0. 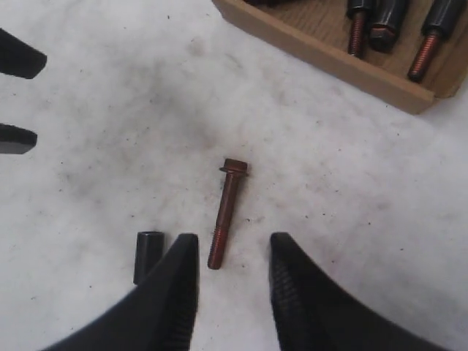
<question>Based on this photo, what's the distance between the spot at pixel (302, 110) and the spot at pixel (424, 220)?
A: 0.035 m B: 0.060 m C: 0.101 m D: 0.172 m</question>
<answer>C</answer>
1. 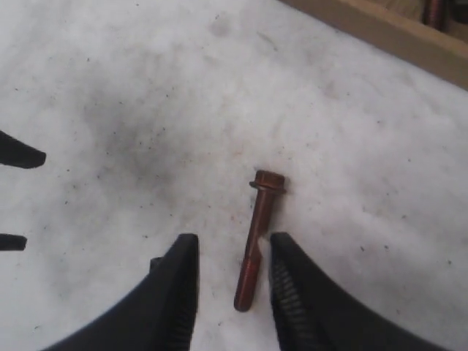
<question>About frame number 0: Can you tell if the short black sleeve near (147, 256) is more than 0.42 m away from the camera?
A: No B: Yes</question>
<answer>A</answer>
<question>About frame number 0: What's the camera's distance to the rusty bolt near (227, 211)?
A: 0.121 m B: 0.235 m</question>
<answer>B</answer>
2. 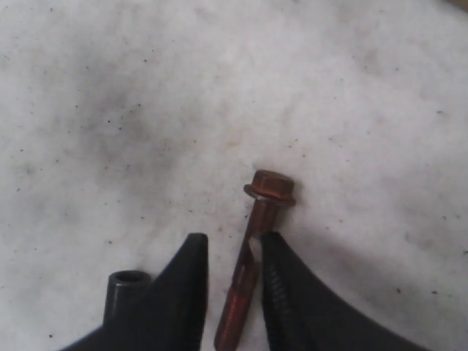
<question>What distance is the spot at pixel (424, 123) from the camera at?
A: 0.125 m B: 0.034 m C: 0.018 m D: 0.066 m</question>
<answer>A</answer>
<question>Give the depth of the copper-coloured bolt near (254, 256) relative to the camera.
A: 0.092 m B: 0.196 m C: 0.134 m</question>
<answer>C</answer>
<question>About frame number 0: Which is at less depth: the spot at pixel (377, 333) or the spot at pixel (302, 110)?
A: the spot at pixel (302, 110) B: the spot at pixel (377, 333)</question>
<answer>B</answer>
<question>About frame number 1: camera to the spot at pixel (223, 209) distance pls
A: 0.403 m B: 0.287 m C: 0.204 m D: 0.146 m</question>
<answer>C</answer>
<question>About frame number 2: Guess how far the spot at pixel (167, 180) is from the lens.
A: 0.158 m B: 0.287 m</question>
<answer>A</answer>
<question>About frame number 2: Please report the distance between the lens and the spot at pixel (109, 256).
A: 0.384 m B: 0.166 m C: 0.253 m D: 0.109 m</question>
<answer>B</answer>
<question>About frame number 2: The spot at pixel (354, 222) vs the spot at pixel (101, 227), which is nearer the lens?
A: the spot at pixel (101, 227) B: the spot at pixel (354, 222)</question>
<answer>B</answer>
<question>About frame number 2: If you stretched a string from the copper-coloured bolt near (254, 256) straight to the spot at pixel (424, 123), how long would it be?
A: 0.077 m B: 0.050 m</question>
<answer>A</answer>
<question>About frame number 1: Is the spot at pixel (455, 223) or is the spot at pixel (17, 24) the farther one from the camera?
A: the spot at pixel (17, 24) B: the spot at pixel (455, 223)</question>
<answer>A</answer>
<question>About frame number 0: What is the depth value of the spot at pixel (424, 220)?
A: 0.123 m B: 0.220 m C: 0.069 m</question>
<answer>B</answer>
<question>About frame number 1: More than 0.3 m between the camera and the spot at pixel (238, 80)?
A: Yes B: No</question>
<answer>B</answer>
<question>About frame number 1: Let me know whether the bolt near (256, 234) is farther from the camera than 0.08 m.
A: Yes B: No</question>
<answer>A</answer>
